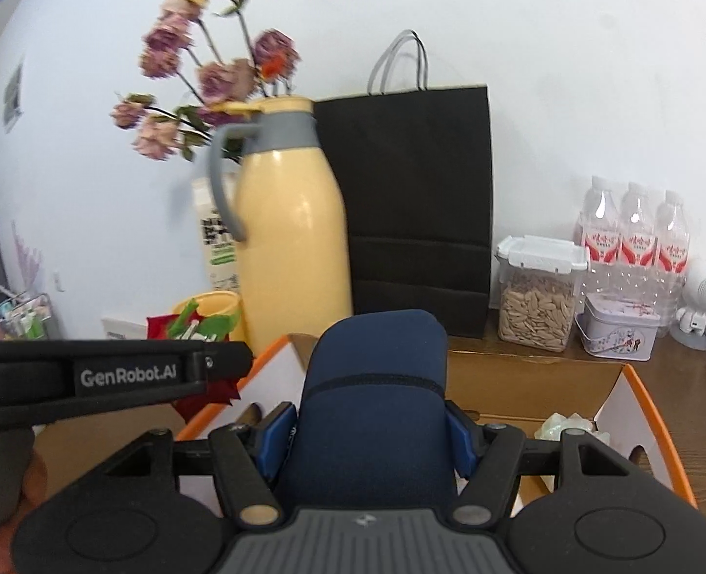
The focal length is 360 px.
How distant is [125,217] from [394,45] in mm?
810

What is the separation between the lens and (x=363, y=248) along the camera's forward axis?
0.502m

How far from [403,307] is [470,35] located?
0.434 m

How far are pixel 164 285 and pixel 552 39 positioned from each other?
0.992m

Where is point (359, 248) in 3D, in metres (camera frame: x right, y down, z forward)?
(0.009, -0.053, 0.506)

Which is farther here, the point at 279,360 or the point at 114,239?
the point at 114,239

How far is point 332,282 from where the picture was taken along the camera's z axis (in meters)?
0.417

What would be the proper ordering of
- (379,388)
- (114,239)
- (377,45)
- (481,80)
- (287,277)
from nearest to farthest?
(379,388), (287,277), (481,80), (377,45), (114,239)

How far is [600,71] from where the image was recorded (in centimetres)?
37.4

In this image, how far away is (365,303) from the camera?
20.56 inches

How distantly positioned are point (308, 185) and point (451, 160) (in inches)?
6.88

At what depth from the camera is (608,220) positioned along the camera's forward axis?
415 millimetres

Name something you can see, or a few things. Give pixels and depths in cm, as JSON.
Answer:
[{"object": "open cardboard box", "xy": [646, 402], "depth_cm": 19.6}, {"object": "navy pouch", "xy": [372, 400], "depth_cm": 11.8}]

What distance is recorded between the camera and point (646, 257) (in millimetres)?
390

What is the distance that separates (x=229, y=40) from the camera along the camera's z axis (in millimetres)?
577

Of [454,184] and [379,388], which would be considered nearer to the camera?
[379,388]

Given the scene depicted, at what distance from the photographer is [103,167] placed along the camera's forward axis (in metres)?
0.842

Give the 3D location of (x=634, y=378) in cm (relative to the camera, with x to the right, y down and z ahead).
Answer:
(23.0, 6.9, 22.3)
